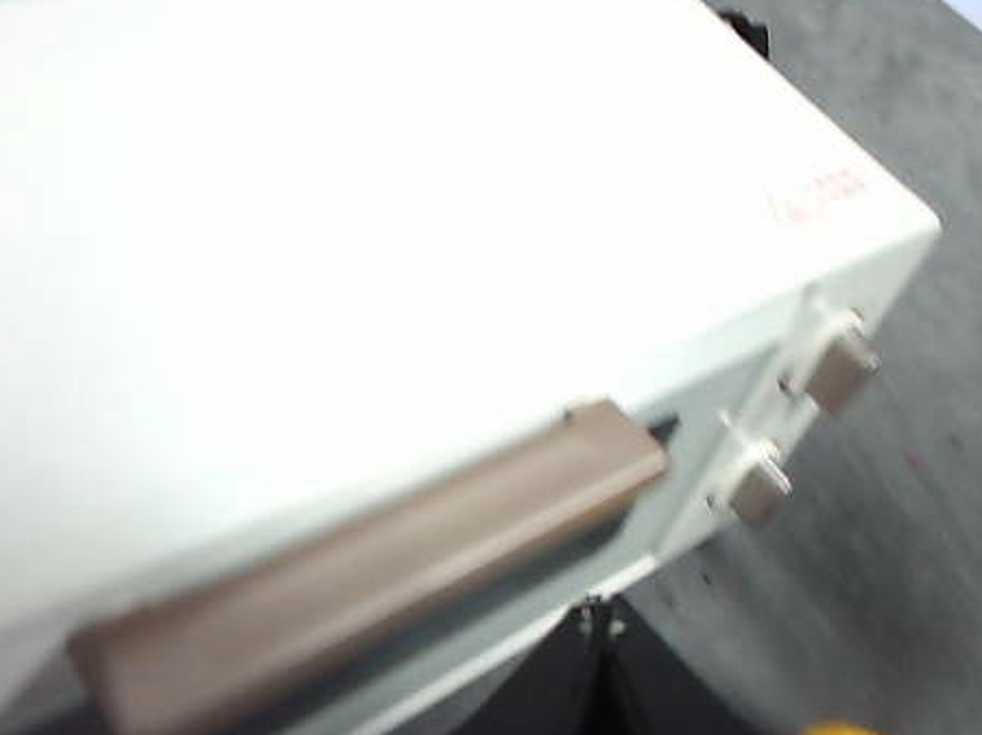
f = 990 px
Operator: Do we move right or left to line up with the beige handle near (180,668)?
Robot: left
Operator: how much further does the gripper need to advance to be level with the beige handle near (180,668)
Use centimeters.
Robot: 5.6 centimeters
